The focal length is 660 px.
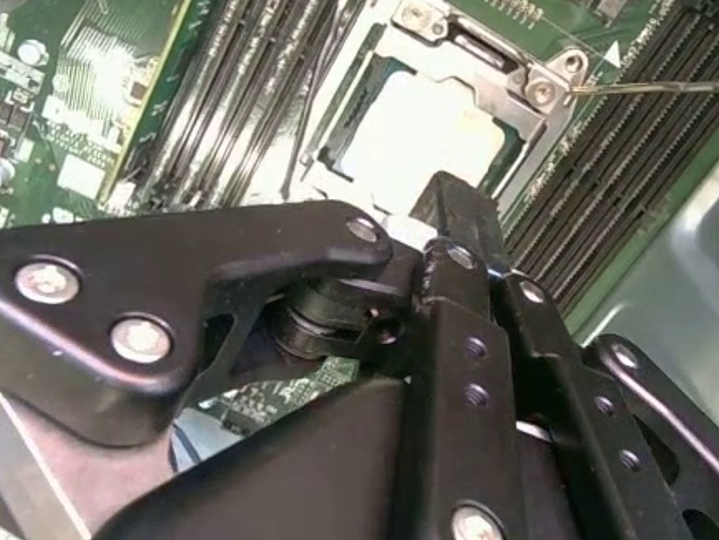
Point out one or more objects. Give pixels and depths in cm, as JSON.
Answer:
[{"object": "cpu", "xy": [417, 137], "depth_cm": 21.3}]

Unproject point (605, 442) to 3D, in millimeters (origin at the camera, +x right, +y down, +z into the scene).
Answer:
(32, 22, 84)

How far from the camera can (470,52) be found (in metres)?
0.201

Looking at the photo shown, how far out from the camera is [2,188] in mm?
236

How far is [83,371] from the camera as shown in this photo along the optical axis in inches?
2.57

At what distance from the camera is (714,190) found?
22.0cm

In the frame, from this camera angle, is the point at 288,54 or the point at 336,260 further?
the point at 288,54

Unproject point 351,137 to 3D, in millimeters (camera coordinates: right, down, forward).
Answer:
(-2, -44, 215)

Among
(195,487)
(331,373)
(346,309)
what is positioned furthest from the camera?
(331,373)

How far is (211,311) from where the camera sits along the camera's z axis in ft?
0.284

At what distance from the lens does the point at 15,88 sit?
8.65 inches

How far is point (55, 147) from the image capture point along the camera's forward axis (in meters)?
0.229

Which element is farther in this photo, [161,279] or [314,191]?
[314,191]

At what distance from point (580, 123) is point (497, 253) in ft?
0.316

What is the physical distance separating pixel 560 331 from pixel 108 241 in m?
0.078

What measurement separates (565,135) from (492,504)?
0.574ft

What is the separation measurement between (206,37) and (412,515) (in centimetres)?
18.0

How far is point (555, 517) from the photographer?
0.078 m
